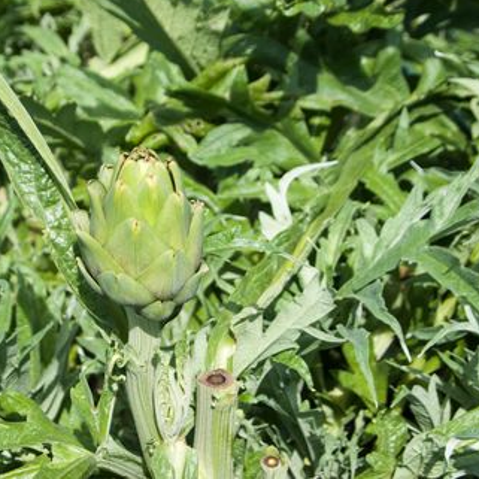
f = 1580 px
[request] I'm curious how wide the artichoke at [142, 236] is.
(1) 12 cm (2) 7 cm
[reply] 2
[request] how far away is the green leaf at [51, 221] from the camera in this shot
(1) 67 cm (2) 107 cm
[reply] 2
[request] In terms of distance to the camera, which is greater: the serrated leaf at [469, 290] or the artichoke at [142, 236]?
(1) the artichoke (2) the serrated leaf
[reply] 2
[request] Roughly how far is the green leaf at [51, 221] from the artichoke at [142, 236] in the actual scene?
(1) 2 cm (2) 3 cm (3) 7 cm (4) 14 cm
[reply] 4
